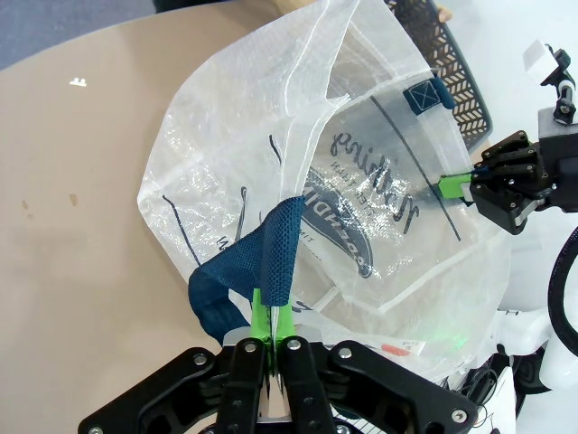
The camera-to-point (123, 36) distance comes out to 0.34 m.
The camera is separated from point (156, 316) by 0.35 m.
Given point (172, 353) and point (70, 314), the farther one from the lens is point (172, 353).
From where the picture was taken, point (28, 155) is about 0.28 m away.
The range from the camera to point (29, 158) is 0.28 m.
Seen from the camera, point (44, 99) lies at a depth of 0.29 m.
